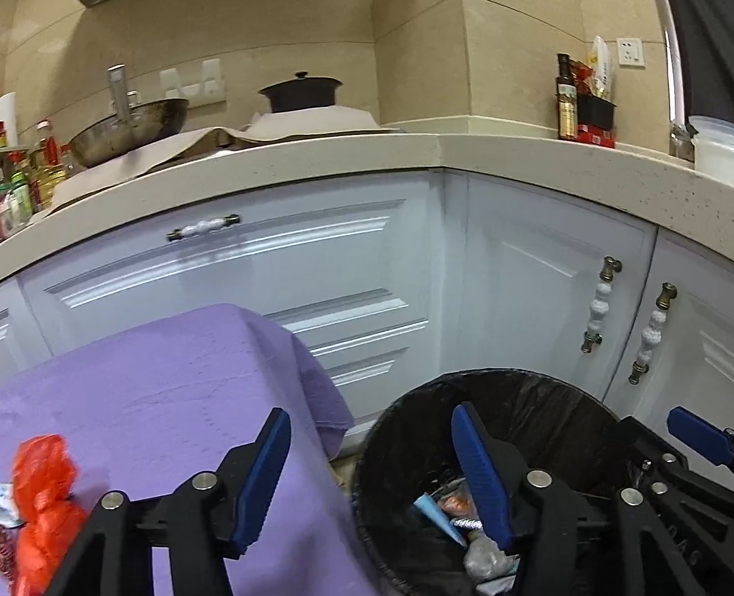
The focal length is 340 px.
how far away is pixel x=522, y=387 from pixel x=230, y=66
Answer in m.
Estimated: 1.103 metres.
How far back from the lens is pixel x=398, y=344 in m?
Maybe 0.706 metres.
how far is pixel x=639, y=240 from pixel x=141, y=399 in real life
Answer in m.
About 0.491 metres apart.
